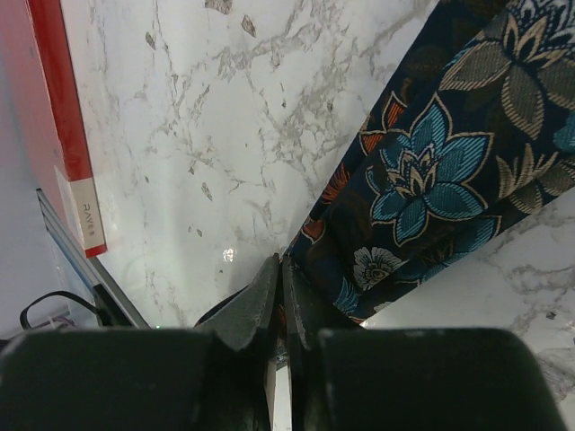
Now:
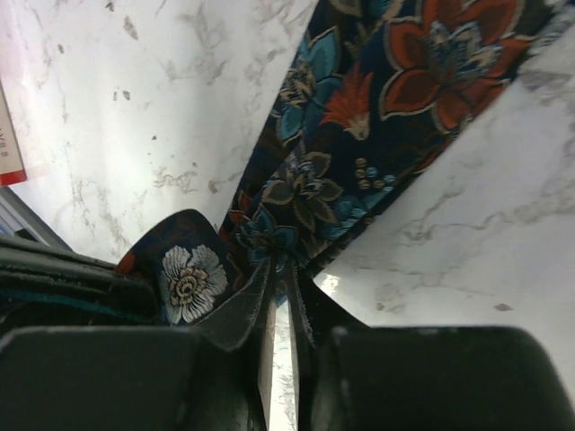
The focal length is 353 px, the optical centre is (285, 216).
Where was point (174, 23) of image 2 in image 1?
[244, 203]
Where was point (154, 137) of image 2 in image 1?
[220, 270]
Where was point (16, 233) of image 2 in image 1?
[94, 287]
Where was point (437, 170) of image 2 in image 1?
hidden
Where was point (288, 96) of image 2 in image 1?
moved
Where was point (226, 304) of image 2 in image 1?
on the gripper
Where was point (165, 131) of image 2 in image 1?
[230, 270]
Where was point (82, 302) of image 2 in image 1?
moved
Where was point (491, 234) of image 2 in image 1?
out of view
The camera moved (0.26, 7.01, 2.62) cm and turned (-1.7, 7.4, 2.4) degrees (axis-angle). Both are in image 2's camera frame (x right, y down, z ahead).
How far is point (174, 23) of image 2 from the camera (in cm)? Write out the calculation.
Same point in image 1: (244, 203)
Lens distortion: small
With the camera's turn undone = (244, 203) rotated by (1.7, -7.4, -2.4) degrees = (196, 195)
Parallax in y = 195 − 23 = 172 px
Pixels from centre = 195 − 216 = -21 px
Depth = (focal length × move down − pixels from centre × move ahead) ÷ parallax = (353 × 7.01 − (-21) × 2.62) ÷ 172 = (2474.53 − (-55.02)) ÷ 172 = 2529.55 ÷ 172 = 14.7 cm
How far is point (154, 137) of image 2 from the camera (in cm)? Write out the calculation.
Same point in image 1: (220, 270)
Lens distortion: small
With the camera's turn undone = (220, 270) rotated by (1.7, -7.4, -2.4) degrees = (174, 265)
Parallax in y = 265 − 137 = 128 px
Pixels from centre = 265 − 216 = 49 px
Depth = (focal length × move down − pixels from centre × move ahead) ÷ parallax = (353 × 7.01 − 49 × 2.62) ÷ 128 = (2474.53 − 128.38) ÷ 128 = 2346.15 ÷ 128 = 18.3 cm
